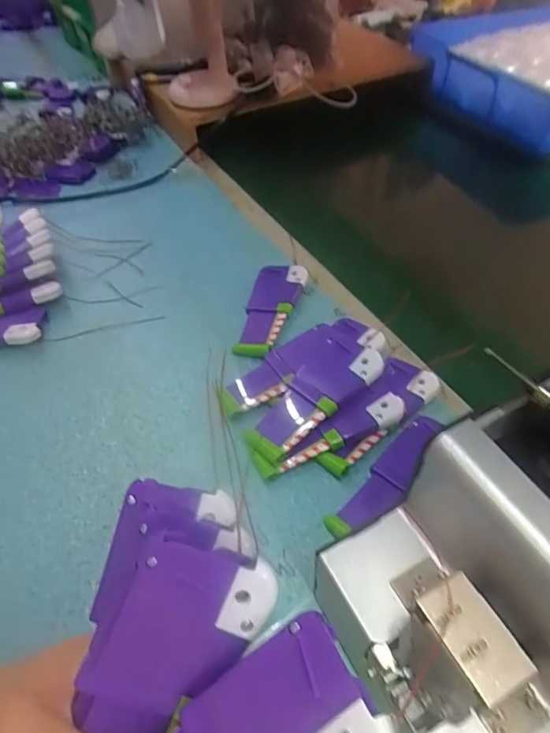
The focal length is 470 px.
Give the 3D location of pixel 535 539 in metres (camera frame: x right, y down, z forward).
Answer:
(0.097, 0.064, 0.175)

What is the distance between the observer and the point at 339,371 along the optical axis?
15.01 inches

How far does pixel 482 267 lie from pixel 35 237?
760mm

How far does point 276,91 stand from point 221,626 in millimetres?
835

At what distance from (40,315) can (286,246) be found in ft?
0.940

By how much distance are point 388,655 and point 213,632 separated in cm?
8.9

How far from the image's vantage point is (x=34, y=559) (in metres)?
0.327

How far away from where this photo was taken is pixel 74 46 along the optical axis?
917 millimetres

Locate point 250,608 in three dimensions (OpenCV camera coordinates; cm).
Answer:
(-0.9, 9.1, 17.8)

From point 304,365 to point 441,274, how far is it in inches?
25.62

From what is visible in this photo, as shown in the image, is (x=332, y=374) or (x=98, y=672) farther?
(x=332, y=374)

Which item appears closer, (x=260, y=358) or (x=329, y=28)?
(x=260, y=358)

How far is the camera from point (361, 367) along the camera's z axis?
1.239ft

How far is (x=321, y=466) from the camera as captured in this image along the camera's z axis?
354 mm

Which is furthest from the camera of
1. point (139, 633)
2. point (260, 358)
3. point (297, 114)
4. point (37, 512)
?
point (297, 114)

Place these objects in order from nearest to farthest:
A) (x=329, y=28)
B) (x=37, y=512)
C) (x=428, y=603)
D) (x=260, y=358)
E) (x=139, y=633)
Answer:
1. (x=139, y=633)
2. (x=428, y=603)
3. (x=37, y=512)
4. (x=260, y=358)
5. (x=329, y=28)

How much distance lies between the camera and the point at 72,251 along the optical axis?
0.527m

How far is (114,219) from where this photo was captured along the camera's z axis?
592 millimetres

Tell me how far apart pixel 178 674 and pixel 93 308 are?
388 mm

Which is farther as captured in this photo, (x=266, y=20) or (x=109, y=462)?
(x=266, y=20)

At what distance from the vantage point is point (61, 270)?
1.617 ft

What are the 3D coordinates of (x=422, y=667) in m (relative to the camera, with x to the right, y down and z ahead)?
(0.062, 0.127, 0.199)

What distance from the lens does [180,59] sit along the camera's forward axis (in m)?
0.846
